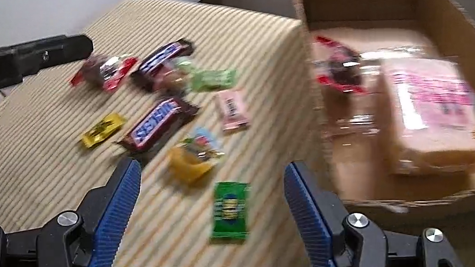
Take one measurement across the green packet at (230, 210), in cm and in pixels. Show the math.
Physical size ≈ 2.4 cm
Edge pixels: (213, 210), (247, 211)
Apparent size = √((247 - 213)² + (211 - 210)²) = 34 px
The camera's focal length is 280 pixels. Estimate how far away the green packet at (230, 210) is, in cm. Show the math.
Distance from the camera = focal length · physical size / apparent size = 280 · 2.4 / 34 = 19.8 cm
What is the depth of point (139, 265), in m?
0.17
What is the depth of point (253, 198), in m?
0.19
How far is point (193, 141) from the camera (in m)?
0.22
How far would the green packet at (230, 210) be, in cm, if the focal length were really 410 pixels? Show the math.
Distance from the camera = focal length · physical size / apparent size = 410 · 2.4 / 34 = 28.9 cm
